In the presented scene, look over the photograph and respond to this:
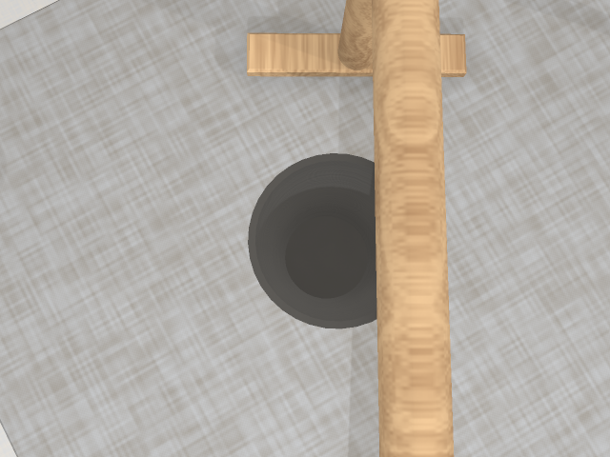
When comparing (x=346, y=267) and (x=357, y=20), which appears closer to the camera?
(x=346, y=267)

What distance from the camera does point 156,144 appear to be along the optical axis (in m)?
0.452

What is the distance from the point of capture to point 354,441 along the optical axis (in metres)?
0.427

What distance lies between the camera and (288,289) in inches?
11.42

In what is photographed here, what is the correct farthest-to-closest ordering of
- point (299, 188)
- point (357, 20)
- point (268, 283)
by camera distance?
1. point (357, 20)
2. point (299, 188)
3. point (268, 283)

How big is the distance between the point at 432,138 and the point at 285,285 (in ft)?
0.333

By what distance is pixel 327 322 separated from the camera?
0.248 m

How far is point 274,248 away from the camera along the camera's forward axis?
300mm

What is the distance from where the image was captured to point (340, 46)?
0.432 metres

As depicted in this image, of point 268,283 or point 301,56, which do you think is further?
point 301,56

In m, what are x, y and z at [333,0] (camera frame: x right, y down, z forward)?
(0.021, -0.172, 0.469)

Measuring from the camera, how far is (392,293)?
0.230 meters

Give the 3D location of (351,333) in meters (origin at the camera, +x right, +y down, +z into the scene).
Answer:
(0.032, 0.074, 0.436)

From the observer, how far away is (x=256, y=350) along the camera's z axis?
0.434 metres

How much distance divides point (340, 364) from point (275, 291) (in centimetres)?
19.7

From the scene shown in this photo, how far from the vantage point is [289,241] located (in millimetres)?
334

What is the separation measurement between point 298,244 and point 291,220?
0.025 m

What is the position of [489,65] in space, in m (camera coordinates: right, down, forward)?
(0.138, -0.122, 0.464)

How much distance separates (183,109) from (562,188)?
11.15 inches

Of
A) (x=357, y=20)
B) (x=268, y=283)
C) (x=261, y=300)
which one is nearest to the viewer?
(x=268, y=283)

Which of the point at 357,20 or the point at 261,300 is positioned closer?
the point at 357,20

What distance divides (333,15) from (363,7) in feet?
0.374

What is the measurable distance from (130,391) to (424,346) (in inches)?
10.67
